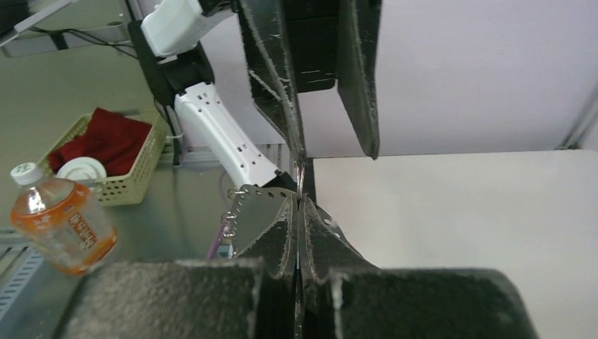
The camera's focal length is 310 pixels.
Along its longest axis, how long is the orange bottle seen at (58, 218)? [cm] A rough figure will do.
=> 19 cm
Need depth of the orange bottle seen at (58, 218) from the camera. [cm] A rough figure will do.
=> 44 cm
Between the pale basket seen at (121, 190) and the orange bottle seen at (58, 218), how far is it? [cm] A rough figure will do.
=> 17 cm
